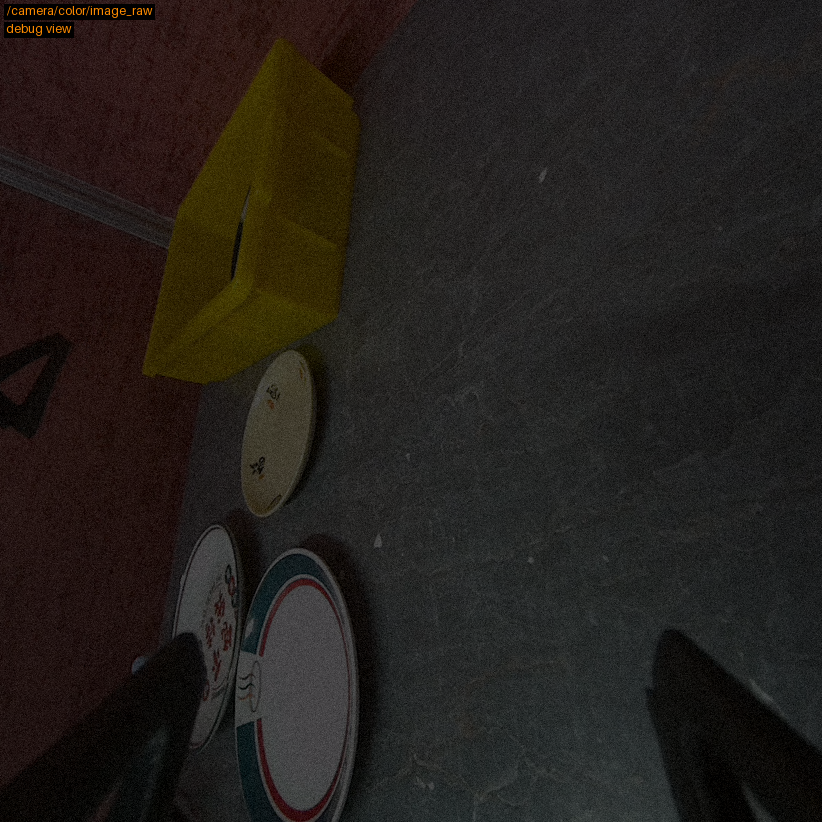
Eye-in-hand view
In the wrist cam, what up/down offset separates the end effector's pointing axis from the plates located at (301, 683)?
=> down 245mm
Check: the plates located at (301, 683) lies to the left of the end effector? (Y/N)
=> Y
